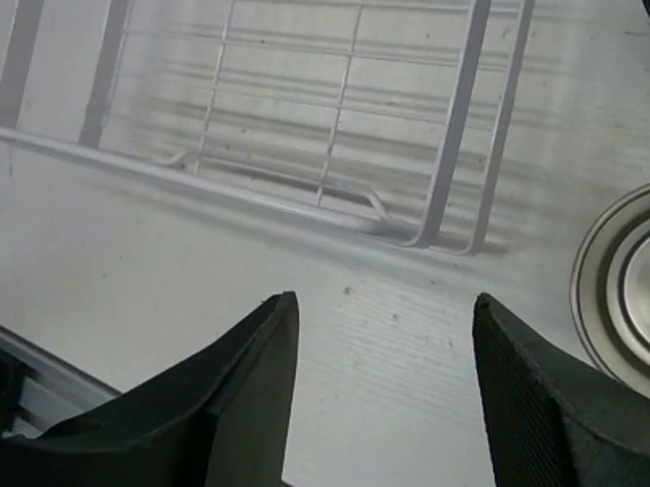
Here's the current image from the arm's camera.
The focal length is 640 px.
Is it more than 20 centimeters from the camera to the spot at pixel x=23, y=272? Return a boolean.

True

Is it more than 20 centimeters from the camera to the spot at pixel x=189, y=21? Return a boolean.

True

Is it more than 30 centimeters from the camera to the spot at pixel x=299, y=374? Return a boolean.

True

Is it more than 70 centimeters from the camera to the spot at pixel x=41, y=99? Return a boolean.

False

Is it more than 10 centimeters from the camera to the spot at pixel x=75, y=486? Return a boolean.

False

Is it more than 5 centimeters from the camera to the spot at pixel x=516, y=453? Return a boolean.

True

